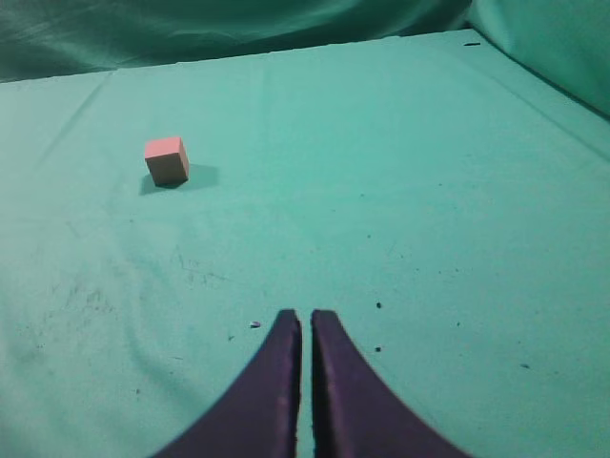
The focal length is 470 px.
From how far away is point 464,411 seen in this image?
233mm

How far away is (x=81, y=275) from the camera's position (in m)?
0.34

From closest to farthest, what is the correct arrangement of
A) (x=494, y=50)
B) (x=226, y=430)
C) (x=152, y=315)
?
(x=226, y=430) < (x=152, y=315) < (x=494, y=50)

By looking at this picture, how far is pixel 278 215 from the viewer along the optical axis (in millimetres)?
369

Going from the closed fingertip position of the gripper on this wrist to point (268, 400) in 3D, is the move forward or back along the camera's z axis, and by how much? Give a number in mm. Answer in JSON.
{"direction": "back", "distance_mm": 45}

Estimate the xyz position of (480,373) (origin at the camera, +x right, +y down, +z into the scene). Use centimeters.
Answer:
(9.1, 8.5, 24.8)

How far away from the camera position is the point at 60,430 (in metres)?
0.25

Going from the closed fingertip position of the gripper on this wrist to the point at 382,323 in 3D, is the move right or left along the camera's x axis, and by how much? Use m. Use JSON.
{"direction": "right", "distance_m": 0.046}

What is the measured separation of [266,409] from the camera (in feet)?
0.24

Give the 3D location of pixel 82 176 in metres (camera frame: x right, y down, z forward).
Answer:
(-0.215, -0.034, 0.451)

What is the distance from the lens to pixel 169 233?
14.53 inches

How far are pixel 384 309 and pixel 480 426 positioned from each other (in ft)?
0.27

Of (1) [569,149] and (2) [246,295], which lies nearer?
(2) [246,295]

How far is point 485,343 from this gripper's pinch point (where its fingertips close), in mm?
178

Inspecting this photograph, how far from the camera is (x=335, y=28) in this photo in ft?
2.14

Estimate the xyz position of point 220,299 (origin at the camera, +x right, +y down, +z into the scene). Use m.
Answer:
(-0.057, 0.058, 0.309)

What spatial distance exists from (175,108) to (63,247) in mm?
232

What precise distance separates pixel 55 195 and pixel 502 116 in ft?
1.38

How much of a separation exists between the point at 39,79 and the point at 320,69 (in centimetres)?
41.0

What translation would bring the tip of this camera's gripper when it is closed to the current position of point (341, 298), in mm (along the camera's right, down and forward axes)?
(23, 29, 176)

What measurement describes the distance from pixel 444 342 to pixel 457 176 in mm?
161

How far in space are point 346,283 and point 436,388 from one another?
87 mm

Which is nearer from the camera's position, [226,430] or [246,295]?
[226,430]

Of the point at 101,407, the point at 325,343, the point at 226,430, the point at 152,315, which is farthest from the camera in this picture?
the point at 152,315

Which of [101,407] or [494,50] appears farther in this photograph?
[494,50]

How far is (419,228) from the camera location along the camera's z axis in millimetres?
338

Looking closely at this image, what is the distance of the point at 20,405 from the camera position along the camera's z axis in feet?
0.87
